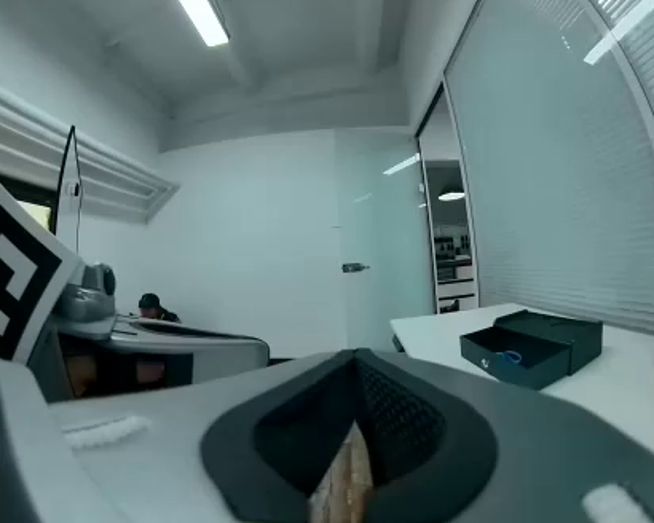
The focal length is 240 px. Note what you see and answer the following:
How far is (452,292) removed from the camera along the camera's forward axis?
2707 mm

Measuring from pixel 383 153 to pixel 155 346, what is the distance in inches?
104.49

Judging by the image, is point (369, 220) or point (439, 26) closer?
point (439, 26)

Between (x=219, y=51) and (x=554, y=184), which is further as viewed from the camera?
(x=219, y=51)

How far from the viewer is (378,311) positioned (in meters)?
2.334

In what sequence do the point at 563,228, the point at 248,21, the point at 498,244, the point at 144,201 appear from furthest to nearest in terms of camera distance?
the point at 144,201 → the point at 248,21 → the point at 498,244 → the point at 563,228

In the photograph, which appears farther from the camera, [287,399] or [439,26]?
[439,26]

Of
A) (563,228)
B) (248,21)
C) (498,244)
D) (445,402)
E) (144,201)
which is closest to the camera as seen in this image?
(445,402)

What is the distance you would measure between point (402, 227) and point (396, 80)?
80.14 inches

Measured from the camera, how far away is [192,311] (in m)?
2.728

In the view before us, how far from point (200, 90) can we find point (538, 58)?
3.845m

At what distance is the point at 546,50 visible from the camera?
484mm

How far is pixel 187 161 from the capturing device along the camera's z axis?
108.26 inches

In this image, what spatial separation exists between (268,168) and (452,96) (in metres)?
1.962

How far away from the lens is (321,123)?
2655 mm

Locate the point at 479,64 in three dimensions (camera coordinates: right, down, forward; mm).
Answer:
(866, -1130, 948)

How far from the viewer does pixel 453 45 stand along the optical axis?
1109 mm

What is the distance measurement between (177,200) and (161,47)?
1.903 meters

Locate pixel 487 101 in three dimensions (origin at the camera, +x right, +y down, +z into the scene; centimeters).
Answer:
(87.8, -87.5, 97.7)

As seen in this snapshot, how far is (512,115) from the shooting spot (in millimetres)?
810

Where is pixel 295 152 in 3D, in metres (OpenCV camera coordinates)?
(-0.362, -1.190, 2.481)

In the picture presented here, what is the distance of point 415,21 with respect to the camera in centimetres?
159.9

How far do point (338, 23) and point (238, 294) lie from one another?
3277 millimetres
